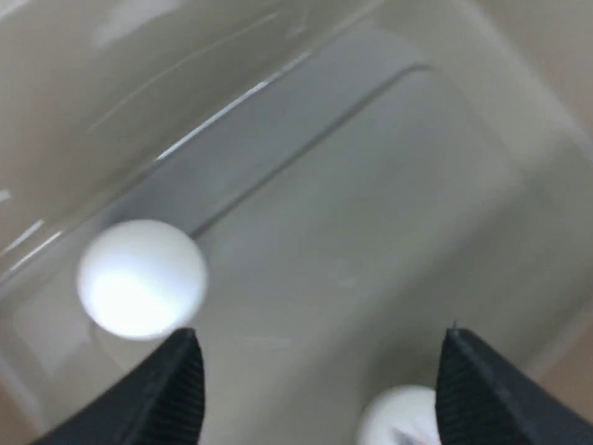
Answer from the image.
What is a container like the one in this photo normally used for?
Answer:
It is normally used for holding or storing things.
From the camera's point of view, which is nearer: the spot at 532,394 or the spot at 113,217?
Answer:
spot at 532,394
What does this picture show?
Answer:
A blurry close-up looks down into a greyish plastic-looking container holding two white rounded objects, with two dark gripper fingertips at the bottom edge.
